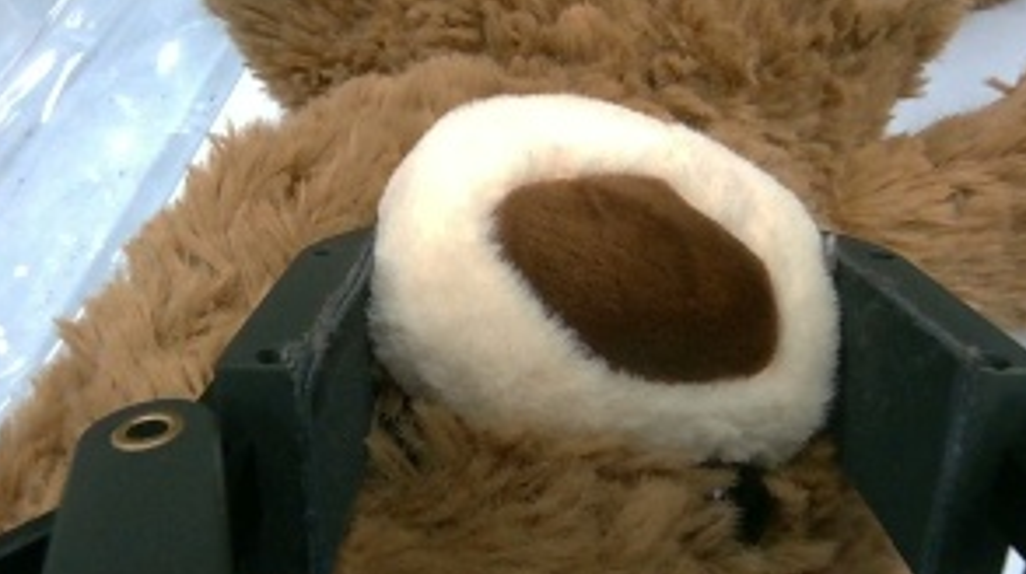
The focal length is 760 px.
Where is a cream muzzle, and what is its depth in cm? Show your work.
Position in the image: (607, 288)
Edges: (379, 235), (835, 308)
Size in pixels = sqrt((835 - 379)^2 + (308 - 235)^2) = 462 px
Actual size ≈ 5.5 cm
Distance = focal length * actual size / size in pixels = 760 * 5.5 / 462 = 9.0 cm
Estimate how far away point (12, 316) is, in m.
0.232
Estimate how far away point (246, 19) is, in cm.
16.1
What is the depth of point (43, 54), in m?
0.300
